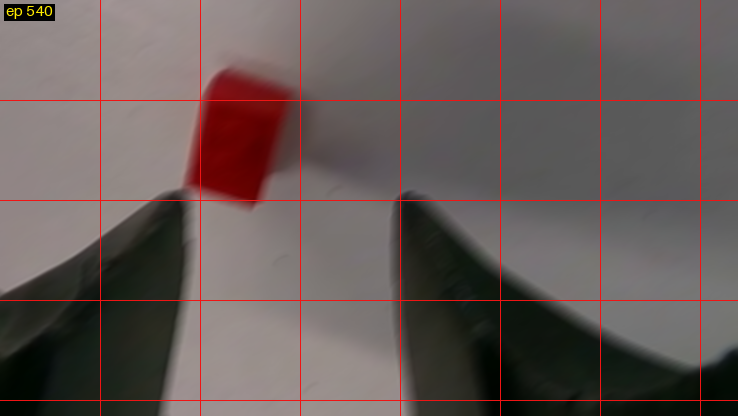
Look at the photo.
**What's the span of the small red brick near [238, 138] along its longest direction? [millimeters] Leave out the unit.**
26

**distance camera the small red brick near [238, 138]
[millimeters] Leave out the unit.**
160

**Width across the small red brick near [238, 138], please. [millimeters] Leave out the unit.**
16

